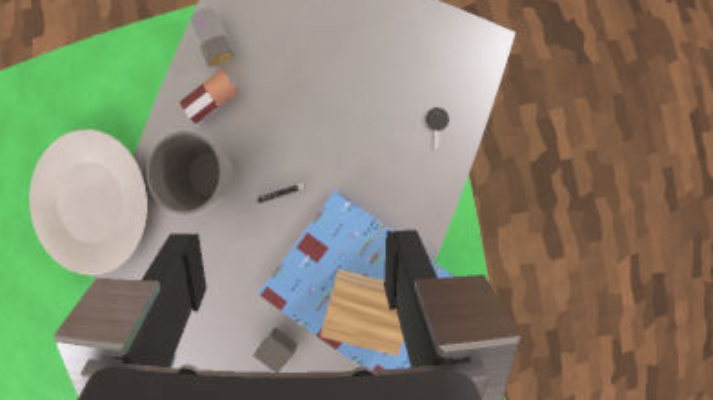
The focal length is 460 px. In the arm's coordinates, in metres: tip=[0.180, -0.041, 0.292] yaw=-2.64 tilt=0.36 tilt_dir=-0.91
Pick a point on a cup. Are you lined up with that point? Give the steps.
Cup: pixel (188, 173)
Going straight down, the gripper lands at: (331, 207)
Gap right in the image ~ -0.165 m
Gap up in the image ~ 0.039 m
Image right, in the arm's axes = (cos(yaw), sin(yaw)) = (cos(-2.64), sin(-2.64)) = (-0.877, -0.481)
Image up, in the arm's axes = (-sin(yaw), cos(yaw)) = (0.481, -0.877)
Move = gap right * image right + gap up * image up = -0.165 * (-0.877, -0.481) + 0.039 * (0.481, -0.877) = (0.163, 0.045) m
New position = tip + move = (0.180, -0.041) + (0.163, 0.045) = (0.343, 0.004) m
Distance to move = sqrt(0.163**2 + 0.045**2) = 0.169 m
Lined up (within 0.02 m)? 0.169 >= 0.02, so no
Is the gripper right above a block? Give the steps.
Block: pixel (362, 315)
Going straight down, the gripper lands at: (331, 207)
Gap right in the image ~ 0.029 m
Gap up in the image ~ -0.101 m
Image right, in the arm's axes = (cos(yaw), sin(yaw)) = (cos(-2.64), sin(-2.64)) = (-0.877, -0.481)
Image up, in the arm's axes = (-sin(yaw), cos(yaw)) = (0.481, -0.877)
Move = gap right * image right + gap up * image up = 0.029 * (-0.877, -0.481) + (-0.101) * (0.481, -0.877) = (-0.074, 0.075) m
New position = tip + move = (0.180, -0.041) + (-0.074, 0.075) = (0.106, 0.034) m
Distance to move = sqrt((-0.074)**2 + 0.075**2) = 0.105 m
Lined up (within 0.02 m)? 0.105 >= 0.02, so no
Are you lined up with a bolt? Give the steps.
Bolt: pixel (282, 191)
Going straight down, the gripper lands at: (331, 207)
Gap right in the image ~ -0.054 m
Gap up in the image ~ 0.017 m
Image right, in the arm's axes = (cos(yaw), sin(yaw)) = (cos(-2.64), sin(-2.64)) = (-0.877, -0.481)
Image up, in the arm's axes = (-sin(yaw), cos(yaw)) = (0.481, -0.877)
Move = gap right * image right + gap up * image up = -0.054 * (-0.877, -0.481) + 0.017 * (0.481, -0.877) = (0.056, 0.011) m
New position = tip + move = (0.180, -0.041) + (0.056, 0.011) = (0.236, -0.030) m
Distance to move = sqrt(0.056**2 + 0.011**2) = 0.057 m
Lined up (within 0.02 m)? 0.057 >= 0.02, so no
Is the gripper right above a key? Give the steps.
Key: pixel (437, 122)
Going straight down, the gripper lands at: (331, 207)
Gap right in the image ~ 0.120 m
Gap up in the image ~ 0.089 m
Image right, in the arm's axes = (cos(yaw), sin(yaw)) = (cos(-2.64), sin(-2.64)) = (-0.877, -0.481)
Image up, in the arm's axes = (-sin(yaw), cos(yaw)) = (0.481, -0.877)
Move = gap right * image right + gap up * image up = 0.120 * (-0.877, -0.481) + 0.089 * (0.481, -0.877) = (-0.062, -0.136) m
New position = tip + move = (0.180, -0.041) + (-0.062, -0.136) = (0.118, -0.177) m
Distance to move = sqrt((-0.062)**2 + (-0.136)**2) = 0.149 m
Lined up (within 0.02 m)? 0.149 >= 0.02, so no
